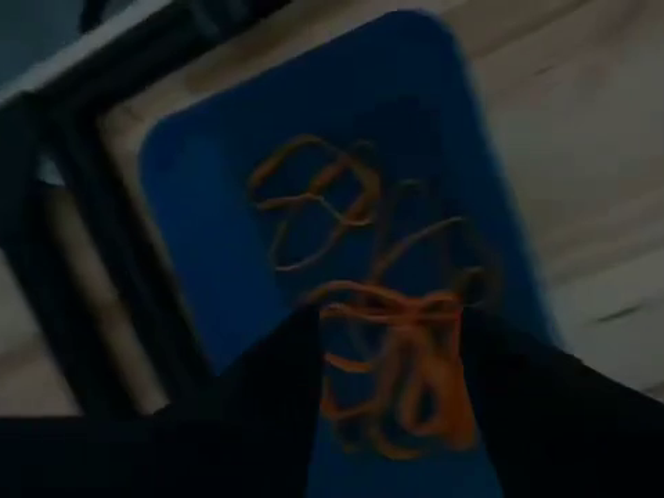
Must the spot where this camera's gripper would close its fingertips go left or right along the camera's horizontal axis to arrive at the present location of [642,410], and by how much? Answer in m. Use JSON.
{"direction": "right", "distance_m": 0.026}

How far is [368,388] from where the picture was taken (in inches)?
8.94

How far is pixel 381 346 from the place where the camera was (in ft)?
0.73

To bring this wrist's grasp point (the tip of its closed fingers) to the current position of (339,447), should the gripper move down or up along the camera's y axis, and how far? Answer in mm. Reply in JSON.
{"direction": "down", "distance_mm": 84}

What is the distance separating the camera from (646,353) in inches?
7.74

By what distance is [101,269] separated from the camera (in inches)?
10.17

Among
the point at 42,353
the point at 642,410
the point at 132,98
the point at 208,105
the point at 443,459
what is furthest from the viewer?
the point at 42,353

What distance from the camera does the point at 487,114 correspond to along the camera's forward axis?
20.2 cm

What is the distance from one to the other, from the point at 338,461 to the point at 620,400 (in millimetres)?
199

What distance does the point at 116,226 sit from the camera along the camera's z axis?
232mm

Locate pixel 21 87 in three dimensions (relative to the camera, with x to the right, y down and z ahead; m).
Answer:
(-0.167, -0.087, 0.250)

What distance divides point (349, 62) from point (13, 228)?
0.657 ft

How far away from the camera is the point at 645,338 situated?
0.643 ft

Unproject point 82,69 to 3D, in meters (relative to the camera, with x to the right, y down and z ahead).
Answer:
(-0.122, -0.088, 0.226)

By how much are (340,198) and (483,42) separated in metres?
0.10

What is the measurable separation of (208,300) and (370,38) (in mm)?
116

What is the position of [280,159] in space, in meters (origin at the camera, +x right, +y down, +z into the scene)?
(-0.026, -0.045, 0.227)

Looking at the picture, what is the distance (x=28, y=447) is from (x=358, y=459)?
220 mm

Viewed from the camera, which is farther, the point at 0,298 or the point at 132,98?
the point at 0,298

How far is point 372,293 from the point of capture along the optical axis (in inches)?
8.63

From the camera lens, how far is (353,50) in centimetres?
16.0

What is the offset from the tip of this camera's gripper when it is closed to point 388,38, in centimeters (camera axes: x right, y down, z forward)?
(0.3, -9.2, 4.4)

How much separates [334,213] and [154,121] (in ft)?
0.36

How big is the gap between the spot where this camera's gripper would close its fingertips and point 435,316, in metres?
0.11

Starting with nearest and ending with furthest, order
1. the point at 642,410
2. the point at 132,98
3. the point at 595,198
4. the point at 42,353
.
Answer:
the point at 642,410
the point at 595,198
the point at 132,98
the point at 42,353

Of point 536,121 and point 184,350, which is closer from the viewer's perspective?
point 536,121

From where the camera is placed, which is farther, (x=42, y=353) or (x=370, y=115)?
(x=42, y=353)
